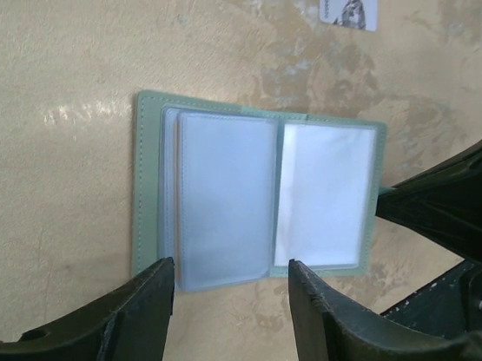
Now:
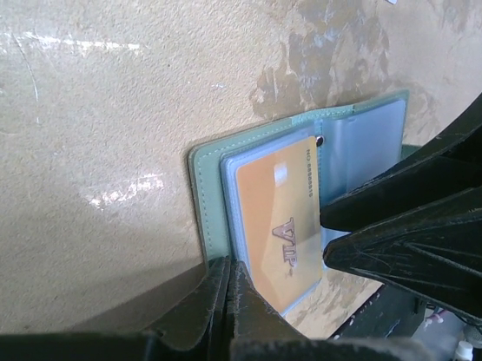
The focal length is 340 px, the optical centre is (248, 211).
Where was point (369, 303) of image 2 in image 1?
[395, 309]
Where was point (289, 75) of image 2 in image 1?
[264, 98]
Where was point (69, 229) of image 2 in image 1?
[94, 205]
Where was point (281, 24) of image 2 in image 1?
[252, 62]
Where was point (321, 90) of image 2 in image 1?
[300, 108]
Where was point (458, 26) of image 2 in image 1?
[470, 39]
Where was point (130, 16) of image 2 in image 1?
[131, 71]
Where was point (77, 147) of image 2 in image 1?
[98, 153]
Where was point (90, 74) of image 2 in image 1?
[106, 108]
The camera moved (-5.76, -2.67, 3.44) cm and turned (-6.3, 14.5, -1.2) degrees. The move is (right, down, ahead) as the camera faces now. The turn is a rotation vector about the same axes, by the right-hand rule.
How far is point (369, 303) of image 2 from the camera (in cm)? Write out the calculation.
In image 1: (395, 309)
Lens distortion: small
Corrected for the turn = (395, 309) rotated by (6.3, -14.5, 1.2) degrees = (297, 266)
Shift in x = 297 − 369 = -72 px
Pixels from centre = 297 − 248 = 49 px
Depth = (focal length × move right − pixels from centre × move ahead) ÷ shift = (340 × (-5.76) − 49 × 3.44) ÷ (-72) = (-1958.4 − 168.56) ÷ (-72) = -2126.96 ÷ (-72) = 29.5 cm
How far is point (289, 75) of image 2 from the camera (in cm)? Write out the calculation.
In image 1: (264, 98)
Lens distortion: small
Corrected for the turn = (264, 98) rotated by (6.3, -14.5, 1.2) degrees = (179, 51)
Shift in x = 179 − 289 = -110 px
Pixels from centre = 179 − 248 = -69 px
Depth = (focal length × move right − pixels from centre × move ahead) ÷ shift = (340 × (-5.76) − (-69) × 3.44) ÷ (-110) = (-1958.4 − (-237.36)) ÷ (-110) = -1721.04 ÷ (-110) = 15.6 cm
